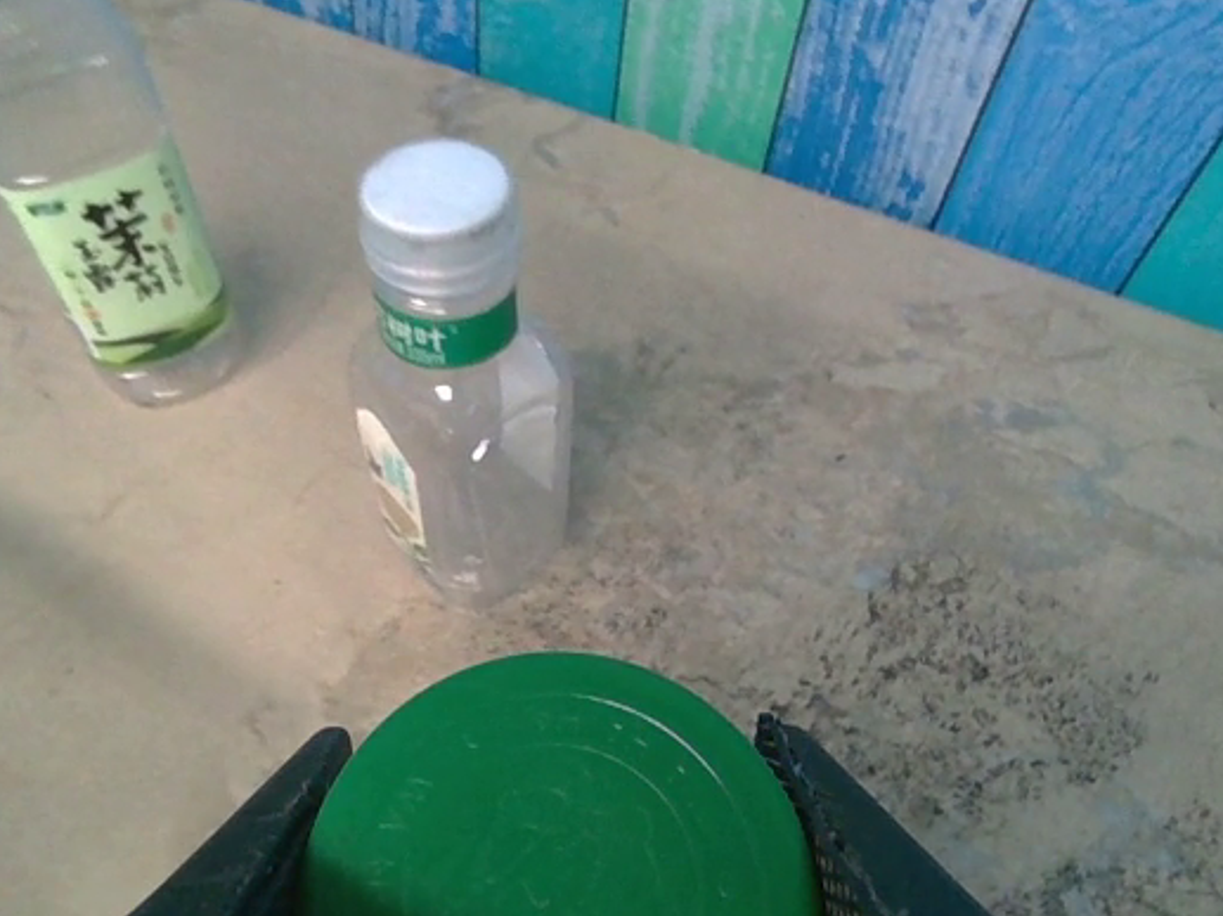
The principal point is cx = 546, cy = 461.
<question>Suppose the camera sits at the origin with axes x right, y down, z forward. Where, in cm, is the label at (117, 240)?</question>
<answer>(-15.0, -7.7, 32.2)</answer>
